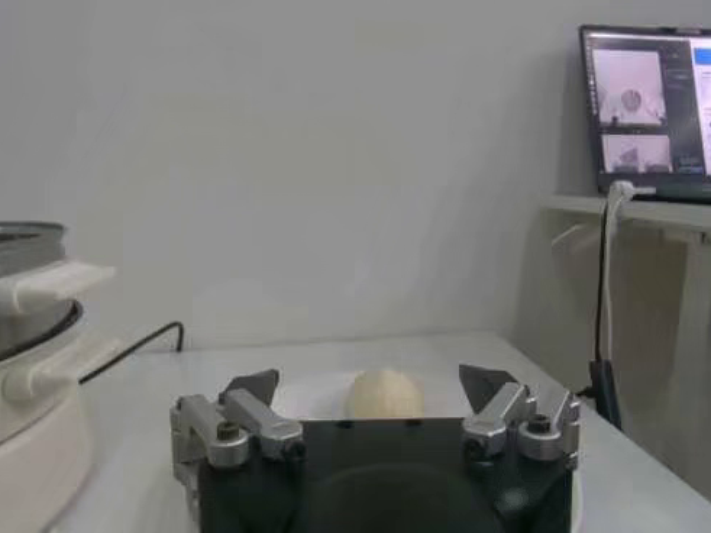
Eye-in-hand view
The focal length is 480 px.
What's the 3D distance point (655, 309) to point (100, 170)? Answer in cm. Answer: 90.1 cm
Who is nearer to the camera, point (587, 267) or point (100, 170)? Answer: point (100, 170)
does point (258, 162) sit further than 150 cm away from the lens
Reply YES or NO. Answer: NO
